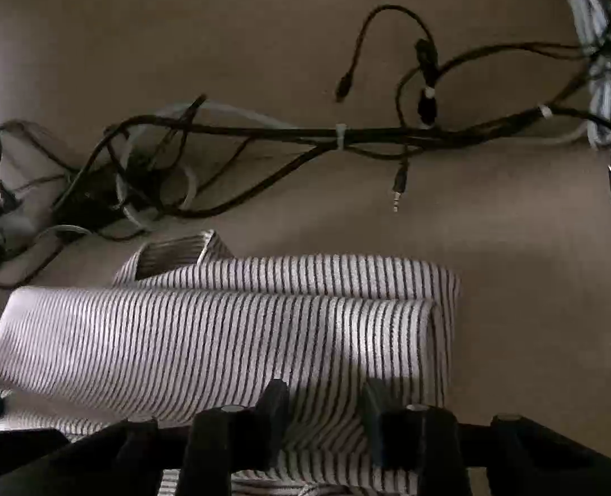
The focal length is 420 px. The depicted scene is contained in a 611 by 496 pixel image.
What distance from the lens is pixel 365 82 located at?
11.15 inches

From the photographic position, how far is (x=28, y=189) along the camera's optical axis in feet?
1.41

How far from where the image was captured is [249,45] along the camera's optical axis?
0.28 m

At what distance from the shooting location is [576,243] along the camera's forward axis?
212 millimetres

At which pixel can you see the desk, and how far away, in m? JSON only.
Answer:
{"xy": [571, 304], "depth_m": 0.182}

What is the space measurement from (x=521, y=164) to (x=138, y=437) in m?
0.30

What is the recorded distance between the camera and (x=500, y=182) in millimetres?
266

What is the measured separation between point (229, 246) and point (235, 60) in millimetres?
140

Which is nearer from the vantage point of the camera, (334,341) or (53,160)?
(334,341)

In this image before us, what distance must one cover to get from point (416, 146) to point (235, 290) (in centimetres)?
18.6

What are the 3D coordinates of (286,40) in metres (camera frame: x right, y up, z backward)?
(-0.015, 0.150, -0.276)

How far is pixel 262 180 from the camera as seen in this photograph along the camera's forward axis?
1.080ft

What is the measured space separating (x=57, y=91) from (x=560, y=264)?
0.44m

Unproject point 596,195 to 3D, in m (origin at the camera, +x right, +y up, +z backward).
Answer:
(0.200, 0.042, -0.238)

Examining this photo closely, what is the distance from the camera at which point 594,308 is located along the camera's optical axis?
17.6cm

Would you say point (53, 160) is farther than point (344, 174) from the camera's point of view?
Yes

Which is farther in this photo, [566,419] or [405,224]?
[405,224]

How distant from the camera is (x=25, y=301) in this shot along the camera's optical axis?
0.23m
